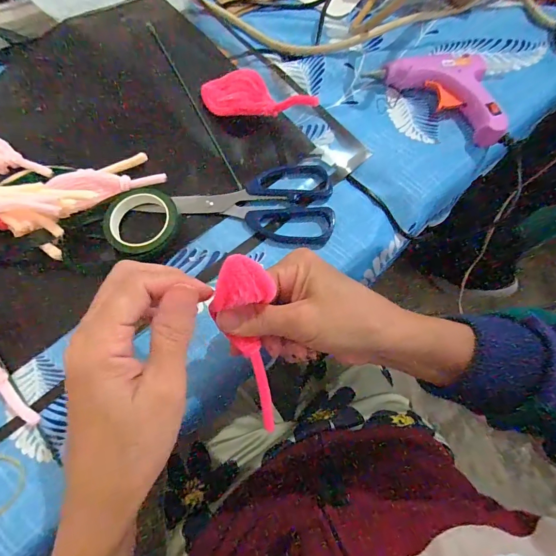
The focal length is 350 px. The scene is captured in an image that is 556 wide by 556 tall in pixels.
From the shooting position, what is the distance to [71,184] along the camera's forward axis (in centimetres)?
28.5

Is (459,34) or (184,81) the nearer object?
(184,81)

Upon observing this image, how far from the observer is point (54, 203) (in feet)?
0.821

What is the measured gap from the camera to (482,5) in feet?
1.361

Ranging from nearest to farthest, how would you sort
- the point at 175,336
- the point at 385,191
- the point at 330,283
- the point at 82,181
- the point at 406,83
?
1. the point at 175,336
2. the point at 330,283
3. the point at 82,181
4. the point at 385,191
5. the point at 406,83

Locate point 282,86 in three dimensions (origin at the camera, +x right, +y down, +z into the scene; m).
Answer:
(0.004, -0.189, 0.342)

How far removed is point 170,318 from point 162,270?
0.033 m

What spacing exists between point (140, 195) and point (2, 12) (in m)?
0.243

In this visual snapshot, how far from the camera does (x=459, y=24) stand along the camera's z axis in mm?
396

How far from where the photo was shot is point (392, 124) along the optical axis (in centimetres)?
34.4

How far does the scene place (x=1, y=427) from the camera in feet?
0.782

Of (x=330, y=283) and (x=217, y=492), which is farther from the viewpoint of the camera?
(x=217, y=492)

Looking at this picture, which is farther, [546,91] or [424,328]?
[546,91]

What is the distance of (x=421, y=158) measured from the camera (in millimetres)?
328

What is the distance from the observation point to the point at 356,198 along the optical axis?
1.024 feet

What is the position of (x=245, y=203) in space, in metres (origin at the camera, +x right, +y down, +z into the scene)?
(-0.029, -0.066, 0.304)

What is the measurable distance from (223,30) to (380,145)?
0.203 meters

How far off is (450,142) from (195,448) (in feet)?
1.517

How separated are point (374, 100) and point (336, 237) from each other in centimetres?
16.3

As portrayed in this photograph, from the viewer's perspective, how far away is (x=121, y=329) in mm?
159

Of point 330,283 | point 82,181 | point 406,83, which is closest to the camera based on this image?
point 330,283

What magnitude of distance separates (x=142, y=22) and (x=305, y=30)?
0.174 m

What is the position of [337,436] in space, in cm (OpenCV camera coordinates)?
(7.6, 20.4, 44.7)
